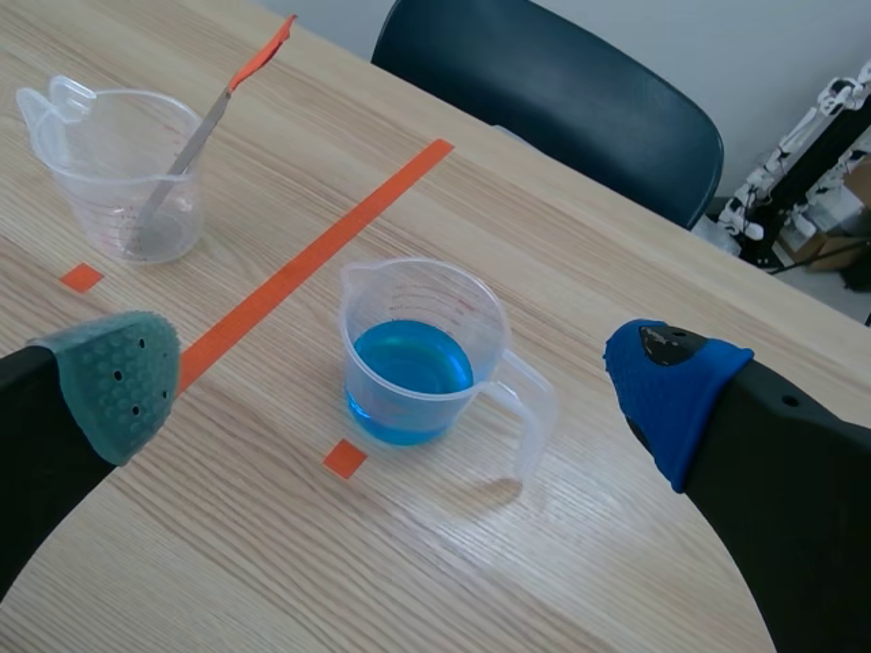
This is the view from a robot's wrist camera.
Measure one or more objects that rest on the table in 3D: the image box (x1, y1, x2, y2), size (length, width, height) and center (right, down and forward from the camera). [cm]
clear plastic measuring cup: [340, 258, 558, 482]; [14.2, 8.8, 8.8]; [0.8, 2.9, 32.6] cm

